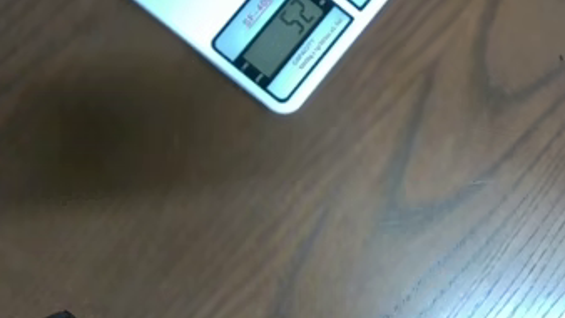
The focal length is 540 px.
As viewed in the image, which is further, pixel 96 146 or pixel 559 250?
pixel 96 146

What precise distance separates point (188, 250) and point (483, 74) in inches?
8.33

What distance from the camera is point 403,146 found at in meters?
0.329

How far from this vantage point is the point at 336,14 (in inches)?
12.79

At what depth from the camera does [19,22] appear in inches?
14.13

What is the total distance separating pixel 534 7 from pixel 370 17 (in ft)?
0.358

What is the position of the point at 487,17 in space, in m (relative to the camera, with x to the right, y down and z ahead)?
(0.131, -0.090, 0.333)

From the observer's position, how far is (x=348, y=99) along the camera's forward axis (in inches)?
13.20

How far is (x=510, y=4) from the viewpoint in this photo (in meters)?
0.332

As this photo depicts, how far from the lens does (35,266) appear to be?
341 millimetres

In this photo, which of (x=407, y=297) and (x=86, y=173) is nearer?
(x=407, y=297)

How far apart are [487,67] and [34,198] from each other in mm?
288

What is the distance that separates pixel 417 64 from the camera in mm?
334

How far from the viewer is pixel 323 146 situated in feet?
1.094

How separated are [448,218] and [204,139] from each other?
0.156m

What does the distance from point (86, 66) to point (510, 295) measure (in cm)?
29.5

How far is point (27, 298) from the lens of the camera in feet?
1.113

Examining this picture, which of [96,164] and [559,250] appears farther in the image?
[96,164]

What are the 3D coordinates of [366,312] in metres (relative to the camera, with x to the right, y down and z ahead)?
(0.051, 0.092, 0.320)

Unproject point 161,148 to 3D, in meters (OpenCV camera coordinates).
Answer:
(-0.072, -0.006, 0.342)

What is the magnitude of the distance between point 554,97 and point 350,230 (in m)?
0.154
